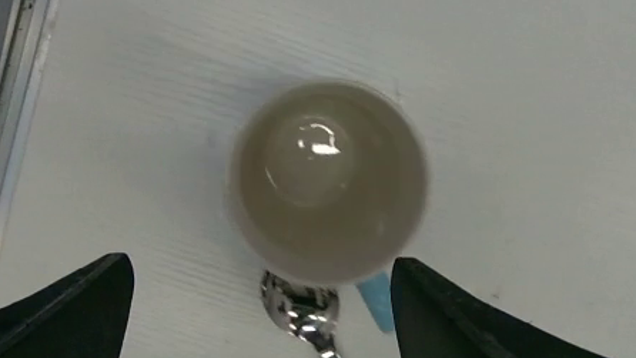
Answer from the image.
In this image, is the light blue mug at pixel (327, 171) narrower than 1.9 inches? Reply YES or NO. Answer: NO
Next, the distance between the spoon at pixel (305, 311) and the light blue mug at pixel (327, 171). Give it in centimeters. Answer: 11.1 centimeters
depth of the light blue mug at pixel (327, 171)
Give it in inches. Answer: 9.2 inches
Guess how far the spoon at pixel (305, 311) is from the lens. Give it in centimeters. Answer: 31.5 centimeters
